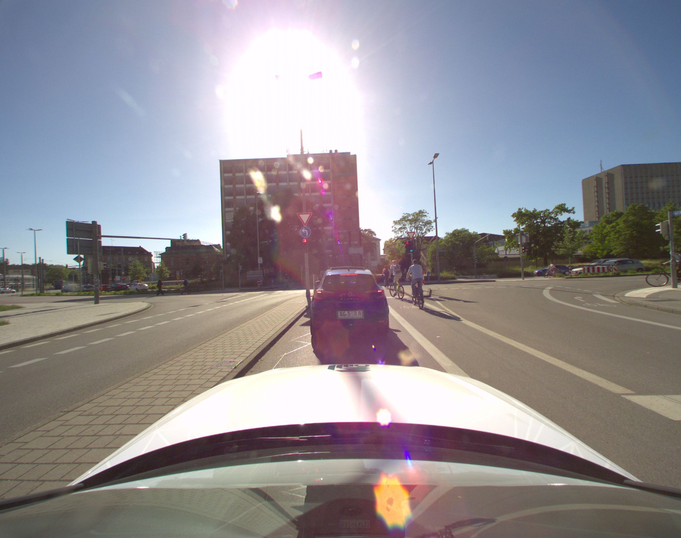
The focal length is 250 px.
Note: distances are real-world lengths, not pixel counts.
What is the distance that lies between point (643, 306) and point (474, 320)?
663 cm

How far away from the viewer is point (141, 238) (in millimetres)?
22405

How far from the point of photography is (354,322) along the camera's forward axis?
17.6ft

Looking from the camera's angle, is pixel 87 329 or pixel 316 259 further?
pixel 316 259

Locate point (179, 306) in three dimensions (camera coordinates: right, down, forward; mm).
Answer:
(-8919, 2100, 13707)

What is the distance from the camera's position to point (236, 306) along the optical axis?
11.9 meters

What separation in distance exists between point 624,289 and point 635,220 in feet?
171

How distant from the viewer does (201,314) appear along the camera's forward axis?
10233mm

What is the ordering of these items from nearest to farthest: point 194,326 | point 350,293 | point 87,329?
point 350,293 → point 194,326 → point 87,329

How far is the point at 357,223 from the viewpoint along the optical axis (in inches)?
3148

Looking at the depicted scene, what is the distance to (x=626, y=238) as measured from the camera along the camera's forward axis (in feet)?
151

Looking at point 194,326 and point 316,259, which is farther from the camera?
point 316,259

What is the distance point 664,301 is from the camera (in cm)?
881

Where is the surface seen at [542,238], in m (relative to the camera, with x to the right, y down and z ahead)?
(34.00, -4.90, 43.99)

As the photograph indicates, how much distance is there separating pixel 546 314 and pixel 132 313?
654 inches

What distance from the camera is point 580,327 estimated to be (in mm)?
6192

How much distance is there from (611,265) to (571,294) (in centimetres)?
1750

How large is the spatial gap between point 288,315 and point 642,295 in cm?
1446

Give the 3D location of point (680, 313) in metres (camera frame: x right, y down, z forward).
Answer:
(9.83, 1.34, 7.48)

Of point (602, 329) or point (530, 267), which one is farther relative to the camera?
point (530, 267)

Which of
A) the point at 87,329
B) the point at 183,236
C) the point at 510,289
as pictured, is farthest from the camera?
the point at 183,236

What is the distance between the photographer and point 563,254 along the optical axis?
40.7 meters

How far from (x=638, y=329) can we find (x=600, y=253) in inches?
2208
